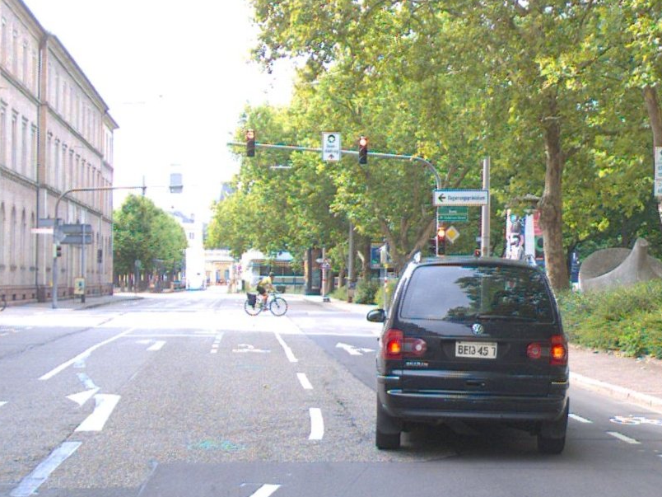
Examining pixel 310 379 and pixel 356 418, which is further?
pixel 310 379

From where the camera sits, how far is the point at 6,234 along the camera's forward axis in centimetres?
6342

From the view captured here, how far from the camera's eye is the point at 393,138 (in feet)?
208

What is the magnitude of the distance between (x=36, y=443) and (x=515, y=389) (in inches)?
175

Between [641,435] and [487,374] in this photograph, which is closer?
[487,374]

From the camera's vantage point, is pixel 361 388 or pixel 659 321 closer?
pixel 361 388

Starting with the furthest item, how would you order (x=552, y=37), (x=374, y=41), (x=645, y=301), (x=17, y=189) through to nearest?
(x=17, y=189) → (x=374, y=41) → (x=552, y=37) → (x=645, y=301)

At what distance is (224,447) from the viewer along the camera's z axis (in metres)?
12.2

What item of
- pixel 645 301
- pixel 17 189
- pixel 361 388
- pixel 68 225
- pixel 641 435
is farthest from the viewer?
pixel 68 225

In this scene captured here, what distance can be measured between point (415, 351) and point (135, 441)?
10.1 feet

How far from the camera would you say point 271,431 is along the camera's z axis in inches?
532

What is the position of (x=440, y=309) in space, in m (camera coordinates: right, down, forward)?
(0.95, 0.50, 11.47)

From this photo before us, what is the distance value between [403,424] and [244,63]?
78.8ft

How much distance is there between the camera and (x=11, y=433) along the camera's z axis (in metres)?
13.1

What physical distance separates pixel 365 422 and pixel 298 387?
14.5 ft

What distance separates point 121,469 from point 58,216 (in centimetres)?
6988

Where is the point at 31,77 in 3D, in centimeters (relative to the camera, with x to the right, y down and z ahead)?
(-1508, -828, 7051)

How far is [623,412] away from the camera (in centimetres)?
1632

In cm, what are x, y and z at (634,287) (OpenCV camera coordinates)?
(655, 79, 2827)

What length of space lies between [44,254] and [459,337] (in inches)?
2519

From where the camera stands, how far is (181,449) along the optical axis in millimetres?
12009

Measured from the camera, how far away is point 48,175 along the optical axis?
75.8 meters

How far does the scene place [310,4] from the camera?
30.2m
